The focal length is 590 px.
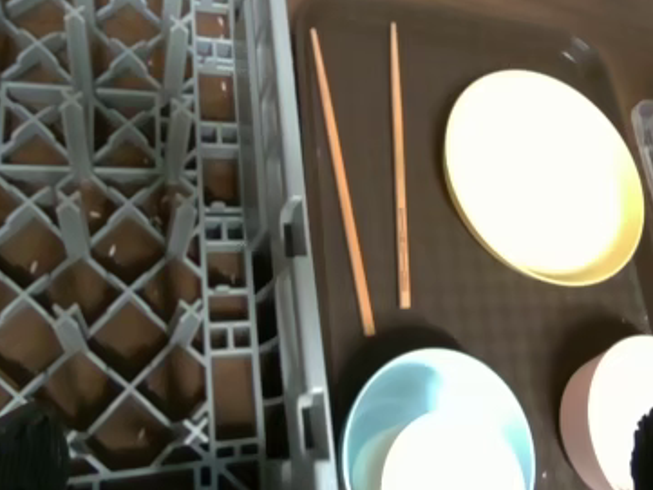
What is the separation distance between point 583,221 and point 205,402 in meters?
0.328

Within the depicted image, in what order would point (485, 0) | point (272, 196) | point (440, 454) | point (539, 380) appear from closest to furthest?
point (440, 454)
point (272, 196)
point (539, 380)
point (485, 0)

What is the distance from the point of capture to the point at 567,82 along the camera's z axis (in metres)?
0.522

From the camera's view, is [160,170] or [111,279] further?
[160,170]

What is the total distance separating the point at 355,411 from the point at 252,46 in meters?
0.233

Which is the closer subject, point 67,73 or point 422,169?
point 67,73

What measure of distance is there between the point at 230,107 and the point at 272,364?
6.88 inches

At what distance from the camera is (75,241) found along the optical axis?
12.47 inches

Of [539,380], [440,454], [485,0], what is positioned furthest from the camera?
[485,0]

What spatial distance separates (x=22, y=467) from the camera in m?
0.085

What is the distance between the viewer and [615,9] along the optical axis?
583 mm

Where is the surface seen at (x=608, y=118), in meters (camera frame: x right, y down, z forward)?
(0.255, -0.115, 0.520)

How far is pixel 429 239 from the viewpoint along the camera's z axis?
426 millimetres

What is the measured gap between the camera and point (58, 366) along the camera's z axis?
31.8 centimetres

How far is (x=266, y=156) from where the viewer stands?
0.343 meters

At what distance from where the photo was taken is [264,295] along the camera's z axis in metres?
0.357

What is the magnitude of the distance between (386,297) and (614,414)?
0.167 m

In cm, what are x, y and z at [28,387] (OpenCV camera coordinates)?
(-15.3, 7.3, 30.7)

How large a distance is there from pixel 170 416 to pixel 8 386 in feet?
0.276

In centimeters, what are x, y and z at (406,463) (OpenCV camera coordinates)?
(4.1, 11.1, 30.1)

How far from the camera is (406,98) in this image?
1.507 feet

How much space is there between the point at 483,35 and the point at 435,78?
0.251ft

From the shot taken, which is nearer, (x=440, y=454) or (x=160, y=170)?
(x=440, y=454)
